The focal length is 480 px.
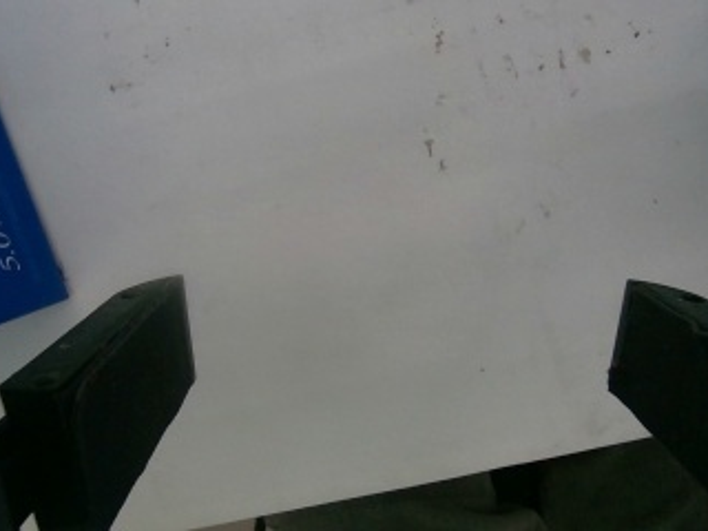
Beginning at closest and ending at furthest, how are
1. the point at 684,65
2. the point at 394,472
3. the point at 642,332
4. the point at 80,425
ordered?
the point at 80,425 → the point at 642,332 → the point at 684,65 → the point at 394,472

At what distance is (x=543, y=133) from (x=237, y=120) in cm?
13.6

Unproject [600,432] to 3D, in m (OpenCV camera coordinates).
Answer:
(0.122, 0.083, 0.237)

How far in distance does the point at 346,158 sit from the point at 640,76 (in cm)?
13.3

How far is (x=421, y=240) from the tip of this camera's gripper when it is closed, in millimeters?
113

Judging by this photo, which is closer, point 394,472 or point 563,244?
point 563,244

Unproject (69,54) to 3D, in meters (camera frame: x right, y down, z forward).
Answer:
(-0.127, -0.094, 0.213)

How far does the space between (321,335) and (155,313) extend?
0.497ft

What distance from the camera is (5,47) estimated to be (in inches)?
8.37

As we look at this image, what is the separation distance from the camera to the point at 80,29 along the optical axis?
8.29 inches

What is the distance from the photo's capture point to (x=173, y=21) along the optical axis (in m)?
0.209

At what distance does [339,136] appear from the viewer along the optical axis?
8.49 inches

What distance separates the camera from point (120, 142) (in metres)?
0.219

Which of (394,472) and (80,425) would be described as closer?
(80,425)

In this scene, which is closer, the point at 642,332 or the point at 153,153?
the point at 642,332

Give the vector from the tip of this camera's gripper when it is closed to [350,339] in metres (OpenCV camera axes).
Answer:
(-0.011, 0.028, 0.119)

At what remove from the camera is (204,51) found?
211 mm

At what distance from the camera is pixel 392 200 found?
22.0cm

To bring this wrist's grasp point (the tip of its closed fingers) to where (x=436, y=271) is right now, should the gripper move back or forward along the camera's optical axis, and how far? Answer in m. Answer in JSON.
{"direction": "forward", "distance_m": 0.112}

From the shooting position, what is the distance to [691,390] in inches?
2.78

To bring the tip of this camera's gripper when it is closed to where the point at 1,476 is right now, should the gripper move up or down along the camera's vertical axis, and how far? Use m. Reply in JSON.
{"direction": "down", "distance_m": 0.017}

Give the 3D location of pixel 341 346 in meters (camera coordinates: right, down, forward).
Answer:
(-0.006, 0.039, 0.233)

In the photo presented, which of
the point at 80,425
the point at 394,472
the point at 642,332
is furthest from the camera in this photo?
the point at 394,472

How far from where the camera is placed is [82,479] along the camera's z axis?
6.3 centimetres

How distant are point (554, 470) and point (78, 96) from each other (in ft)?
1.416

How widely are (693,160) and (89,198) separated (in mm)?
276

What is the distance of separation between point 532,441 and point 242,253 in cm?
17.0
